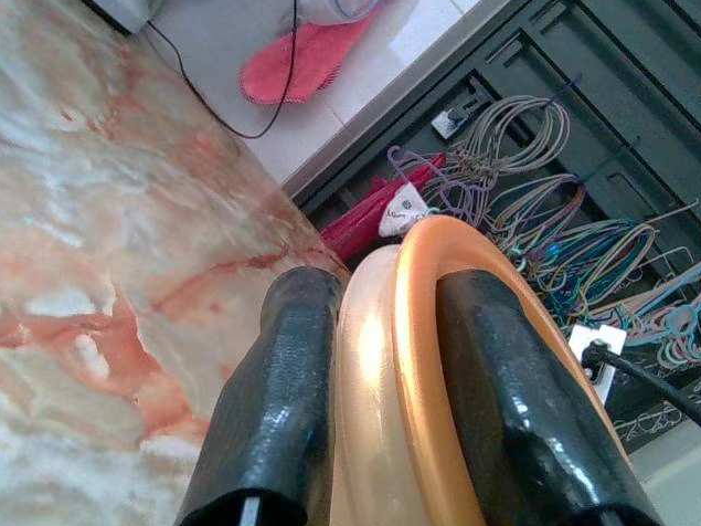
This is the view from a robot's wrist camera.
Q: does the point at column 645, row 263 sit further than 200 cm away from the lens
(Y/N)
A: N
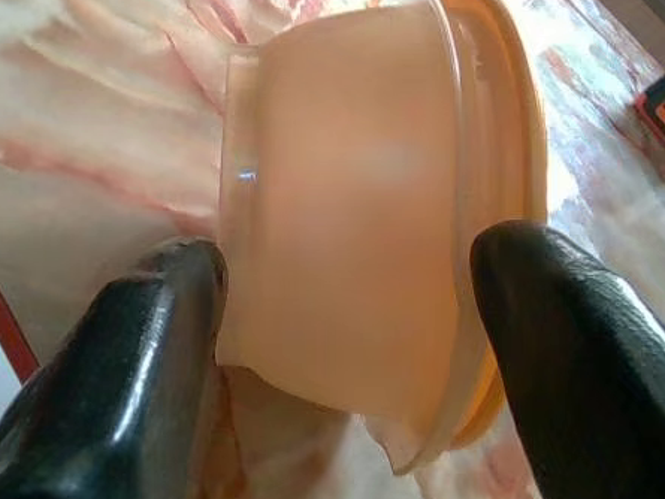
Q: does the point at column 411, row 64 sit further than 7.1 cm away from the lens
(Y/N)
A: Y
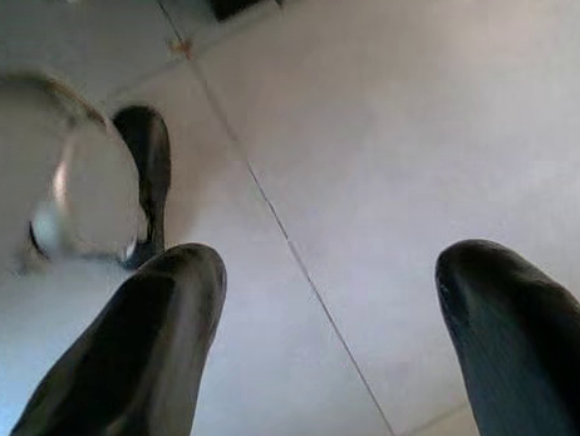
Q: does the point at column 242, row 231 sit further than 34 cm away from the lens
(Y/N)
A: Y
